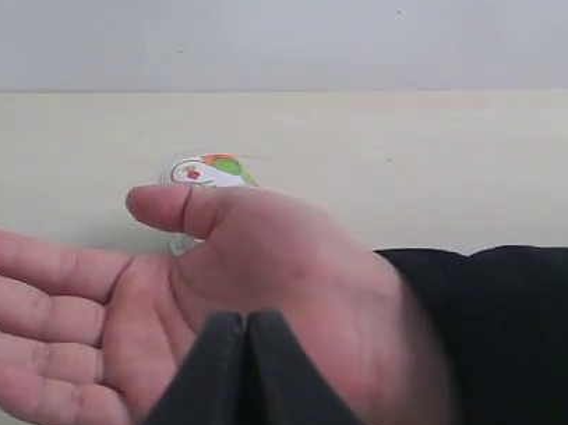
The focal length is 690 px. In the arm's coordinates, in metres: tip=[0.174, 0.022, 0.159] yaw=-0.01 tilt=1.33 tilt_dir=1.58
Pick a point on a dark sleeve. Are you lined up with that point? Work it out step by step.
Dark sleeve: at (546, 365)
Going straight down, the gripper lands: below the image
Gap right in the image ≈ 0.088 m
Gap up in the image ≈ 0.056 m
Image right, in the arm's axes = (cos(yaw), sin(yaw)) = (cos(-0.01), sin(-0.01)) = (1.000, -0.010)
Image up, in the arm's axes = (-sin(yaw), cos(yaw)) = (0.010, 1.000)
Move = gap right · image right + gap up · image up = 0.088 · (1.000, -0.010) + 0.056 · (0.010, 1.000) = (0.089, 0.055) m
Target = tip + move = (0.174, 0.022) + (0.089, 0.055) = (0.263, 0.077) m
Distance to move = √(0.089² + 0.055²) = 0.105 m
Lined up (within 0.02 m)? 0.105 ≥ 0.02, so no
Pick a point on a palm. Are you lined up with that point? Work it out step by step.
Palm: at (140, 323)
Going straight down, the gripper lands: below the image
Gap right in the image ≈ -0.036 m
Gap up in the image ≈ 0.080 m
Image right, in the arm's axes = (cos(yaw), sin(yaw)) = (cos(-0.01), sin(-0.01)) = (1.000, -0.010)
Image up, in the arm's axes = (-sin(yaw), cos(yaw)) = (0.010, 1.000)
Move = gap right · image right + gap up · image up = -0.036 · (1.000, -0.010) + 0.080 · (0.010, 1.000) = (-0.035, 0.080) m
Target = tip + move = (0.174, 0.022) + (-0.035, 0.080) = (0.139, 0.102) m
Distance to move = √((-0.035)² + 0.080²) = 0.087 m
Lined up (within 0.02 m)? 0.087 ≥ 0.02, so no
